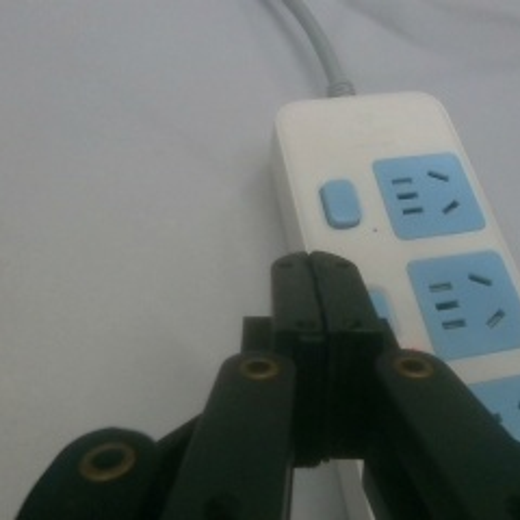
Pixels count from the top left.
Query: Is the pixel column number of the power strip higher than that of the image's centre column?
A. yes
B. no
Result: A.
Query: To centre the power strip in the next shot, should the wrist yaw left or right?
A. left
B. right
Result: B.
